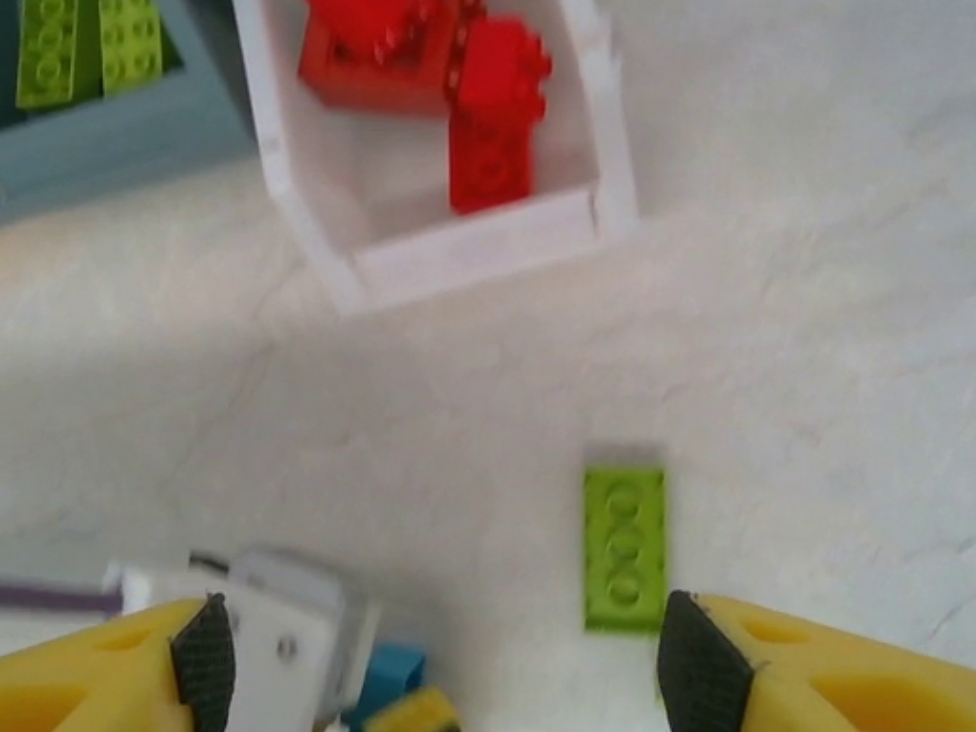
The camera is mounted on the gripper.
Can you estimate how wide the lime lego seen at (624, 548) actually is?
A) 5.9cm
B) 3.0cm
C) 0.8cm
D) 1.6cm

B

Guess the length of the lime lego seen at (624, 548).
A) 27.0cm
B) 13.0cm
C) 6.3cm

C

In this picture, how far from the camera is the lime lego seen at (624, 548)?
A) 14.9cm
B) 28.5cm

B

